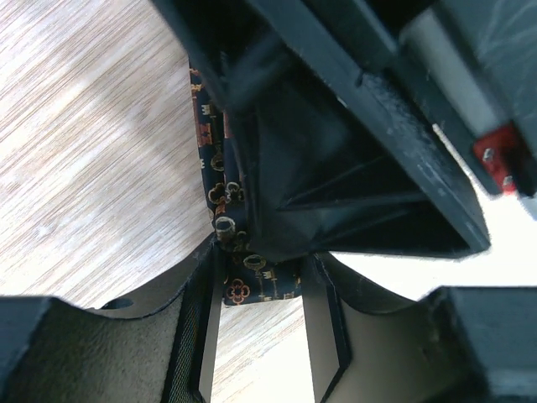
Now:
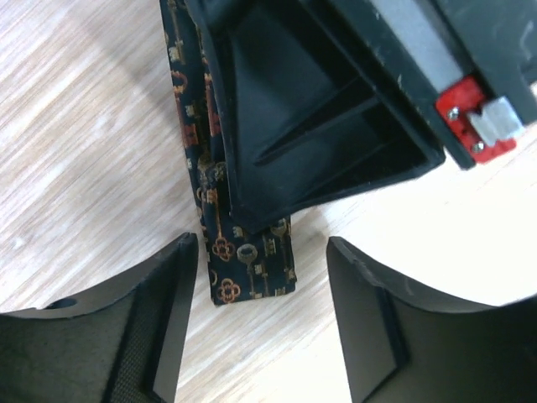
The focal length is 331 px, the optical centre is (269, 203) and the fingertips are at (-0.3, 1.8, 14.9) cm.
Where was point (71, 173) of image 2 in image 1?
[101, 163]
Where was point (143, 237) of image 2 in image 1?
[168, 231]
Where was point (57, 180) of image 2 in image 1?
[86, 169]
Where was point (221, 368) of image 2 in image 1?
[239, 364]
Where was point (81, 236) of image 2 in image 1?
[107, 227]
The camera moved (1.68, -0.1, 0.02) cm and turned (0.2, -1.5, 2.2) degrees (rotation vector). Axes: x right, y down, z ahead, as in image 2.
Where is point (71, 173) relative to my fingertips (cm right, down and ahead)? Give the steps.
In image 1: (101, 163)
Lens distortion: small
Corrected for the turn = (101, 163) rotated by (-0.2, 1.5, -2.2) degrees = (110, 171)
Shift in x = 110 − 71 = 39 px
Pixels from centre = 110 − 269 = -159 px
Depth = (focal length × move right − pixels from centre × move ahead) / shift = (331 × 1.68 − (-159) × 0.02) / 39 = (556.08 − (-3.18)) / 39 = 559.26 / 39 = 14.3 cm
Right of the camera = (x − centre x) × depth / focal length = (71 − 269) × 14.3 / 331 = -8.6 cm
Down from the camera = (y − centre y) × depth / focal length = (173 − 203) × 14.3 / 331 = -1.3 cm
From the fingertips = (right, down, depth) − fingertips = (-8.6, -1.3, 14.3) − (-0.3, 1.8, 14.9) = (-8.3, -3.1, -0.6) cm
If I closed now, would that point be between the fingertips? no
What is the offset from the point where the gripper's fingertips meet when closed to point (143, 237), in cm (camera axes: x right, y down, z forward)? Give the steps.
In image 1: (168, 231)
Lens distortion: small
Corrected for the turn = (168, 231) rotated by (-0.2, 1.5, -2.2) degrees = (179, 236)
Shift in x = 179 − 143 = 36 px
Pixels from centre = 179 − 269 = -90 px
Depth = (focal length × move right − pixels from centre × move ahead) / shift = (331 × 1.68 − (-90) × 0.02) / 36 = (556.08 − (-1.8)) / 36 = 557.88 / 36 = 15.5 cm
Right of the camera = (x − centre x) × depth / focal length = (143 − 269) × 15.5 / 331 = -5.9 cm
Down from the camera = (y − centre y) × depth / focal length = (237 − 203) × 15.5 / 331 = 1.6 cm
From the fingertips = (right, down, depth) − fingertips = (-5.9, 1.6, 15.5) − (-0.3, 1.8, 14.9) = (-5.6, -0.2, 0.6) cm
If I closed now, would that point be between the fingertips? no
